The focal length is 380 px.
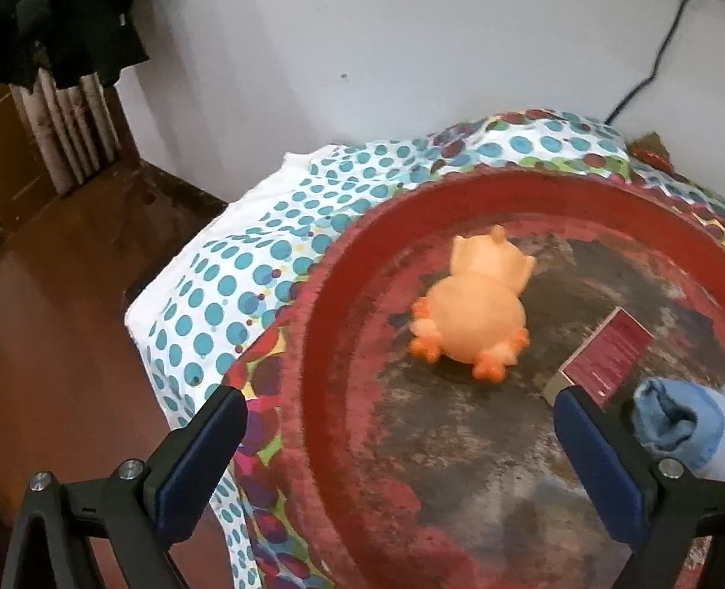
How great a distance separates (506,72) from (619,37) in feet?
0.555

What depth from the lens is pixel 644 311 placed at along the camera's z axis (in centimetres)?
20.3

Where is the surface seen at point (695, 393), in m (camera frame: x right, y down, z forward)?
(0.154, 0.049, 0.119)

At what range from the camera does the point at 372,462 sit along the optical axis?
6.41 inches

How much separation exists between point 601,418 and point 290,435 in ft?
0.355

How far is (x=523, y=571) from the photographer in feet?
0.388

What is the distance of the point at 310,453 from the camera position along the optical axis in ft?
0.448

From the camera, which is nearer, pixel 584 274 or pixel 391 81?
pixel 584 274

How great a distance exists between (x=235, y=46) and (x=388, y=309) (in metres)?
0.839

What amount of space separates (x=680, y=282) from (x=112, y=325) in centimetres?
145.1

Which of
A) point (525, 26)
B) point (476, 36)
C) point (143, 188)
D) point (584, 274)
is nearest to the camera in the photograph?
point (584, 274)

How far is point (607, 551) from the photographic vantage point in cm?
11.4

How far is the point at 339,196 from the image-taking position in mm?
569

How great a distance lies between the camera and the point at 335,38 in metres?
0.549

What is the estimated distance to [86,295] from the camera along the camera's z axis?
1229mm

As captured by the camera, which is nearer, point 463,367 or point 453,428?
point 453,428

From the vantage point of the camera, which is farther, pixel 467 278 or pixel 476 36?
pixel 476 36

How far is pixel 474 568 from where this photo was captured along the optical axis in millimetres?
123

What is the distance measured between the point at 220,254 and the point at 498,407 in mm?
370

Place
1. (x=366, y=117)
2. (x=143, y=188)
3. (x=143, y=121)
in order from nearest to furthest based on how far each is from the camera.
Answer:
(x=366, y=117) < (x=143, y=188) < (x=143, y=121)

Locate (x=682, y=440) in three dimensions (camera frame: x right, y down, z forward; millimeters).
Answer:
(134, 65, 108)

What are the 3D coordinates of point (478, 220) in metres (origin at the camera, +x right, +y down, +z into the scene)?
(0.088, -0.056, 0.272)
